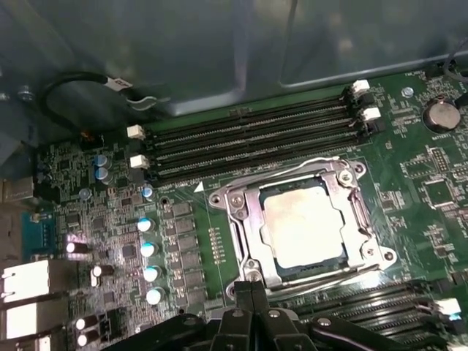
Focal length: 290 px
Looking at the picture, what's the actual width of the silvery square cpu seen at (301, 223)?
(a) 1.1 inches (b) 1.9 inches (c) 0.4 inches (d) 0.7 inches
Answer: b
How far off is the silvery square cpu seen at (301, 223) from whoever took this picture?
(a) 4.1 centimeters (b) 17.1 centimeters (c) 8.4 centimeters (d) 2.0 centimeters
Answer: b
